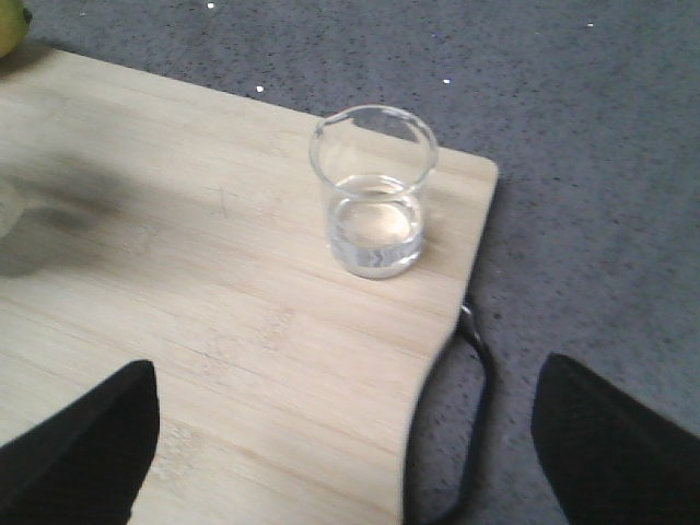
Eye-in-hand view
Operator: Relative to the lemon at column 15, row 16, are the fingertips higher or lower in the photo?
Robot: lower
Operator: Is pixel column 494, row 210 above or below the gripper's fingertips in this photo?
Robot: above
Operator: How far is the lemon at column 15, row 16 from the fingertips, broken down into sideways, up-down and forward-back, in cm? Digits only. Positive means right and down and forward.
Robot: (-19.6, -8.9, 24.9)
